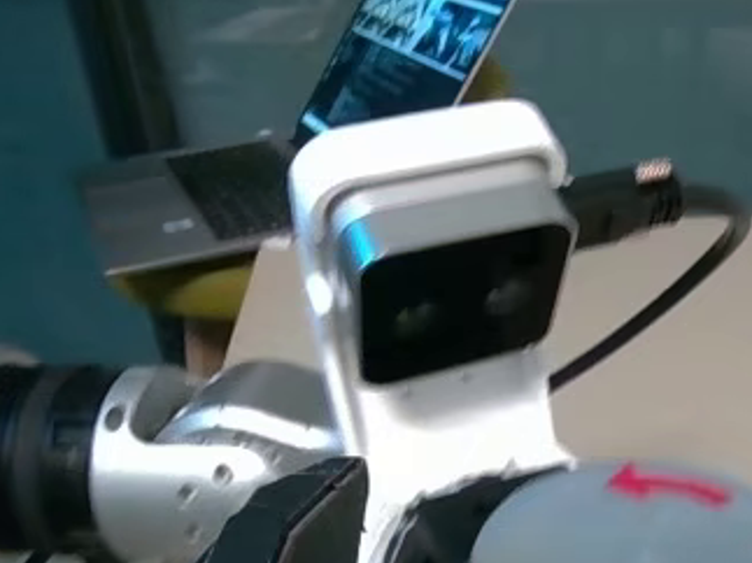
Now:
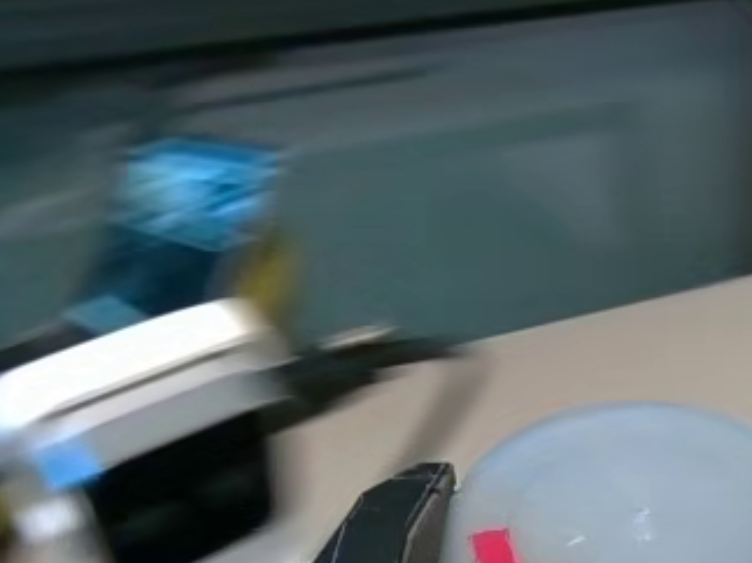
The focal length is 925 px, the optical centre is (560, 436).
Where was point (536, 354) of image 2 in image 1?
[738, 244]
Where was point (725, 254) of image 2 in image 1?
out of view
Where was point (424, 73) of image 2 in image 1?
out of view
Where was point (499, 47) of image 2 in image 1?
out of view
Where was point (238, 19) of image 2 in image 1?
out of view
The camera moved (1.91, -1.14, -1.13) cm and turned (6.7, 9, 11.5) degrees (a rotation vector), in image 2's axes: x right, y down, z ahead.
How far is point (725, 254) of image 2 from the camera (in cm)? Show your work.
Match in image 1: out of view, so can't triangulate
Estimated depth ≈ 171.1 cm
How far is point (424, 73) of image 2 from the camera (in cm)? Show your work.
Match in image 1: out of view, so can't triangulate
Estimated depth ≈ 135.4 cm
